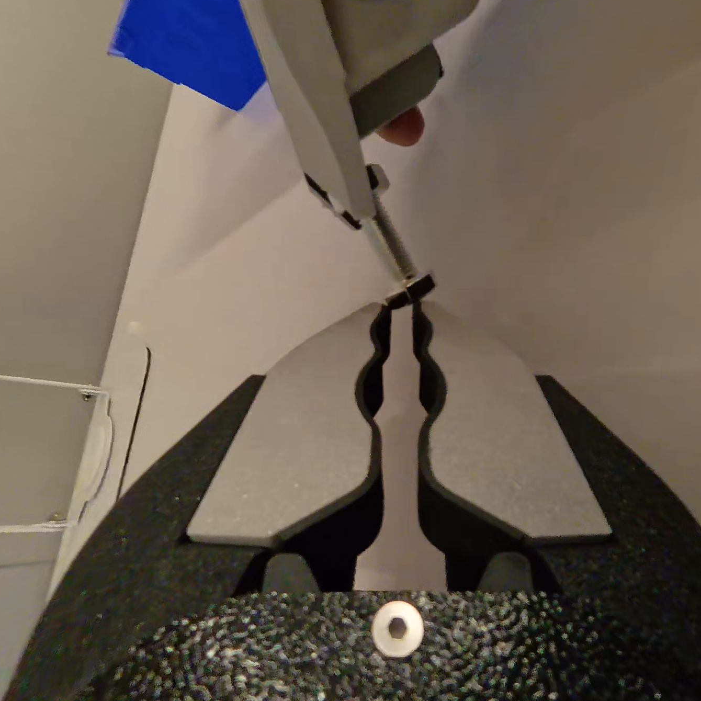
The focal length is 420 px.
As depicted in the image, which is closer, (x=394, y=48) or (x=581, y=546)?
(x=581, y=546)

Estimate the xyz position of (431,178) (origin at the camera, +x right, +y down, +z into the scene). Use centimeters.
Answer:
(3.6, -7.4, 17.6)

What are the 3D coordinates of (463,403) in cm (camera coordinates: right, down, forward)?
(2.5, 1.1, 8.6)

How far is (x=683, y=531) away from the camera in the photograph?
0.060 meters

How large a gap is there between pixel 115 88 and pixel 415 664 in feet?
2.715

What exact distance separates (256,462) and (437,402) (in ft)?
0.123

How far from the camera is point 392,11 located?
97mm

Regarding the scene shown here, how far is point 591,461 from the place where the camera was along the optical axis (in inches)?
2.83

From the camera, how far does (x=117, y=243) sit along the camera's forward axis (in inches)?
24.87

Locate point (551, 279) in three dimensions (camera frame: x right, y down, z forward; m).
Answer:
(0.063, -0.022, 0.122)

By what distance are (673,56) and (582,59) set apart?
30 millimetres

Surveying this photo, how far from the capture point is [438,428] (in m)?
0.080

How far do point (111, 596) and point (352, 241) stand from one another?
6.99 inches

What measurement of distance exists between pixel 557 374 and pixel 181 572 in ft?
0.329

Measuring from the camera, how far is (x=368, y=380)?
0.097 metres

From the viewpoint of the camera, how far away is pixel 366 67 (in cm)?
10.0

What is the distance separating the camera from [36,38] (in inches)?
24.30

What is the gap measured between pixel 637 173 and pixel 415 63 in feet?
0.271

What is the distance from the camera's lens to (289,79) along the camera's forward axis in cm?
9.7
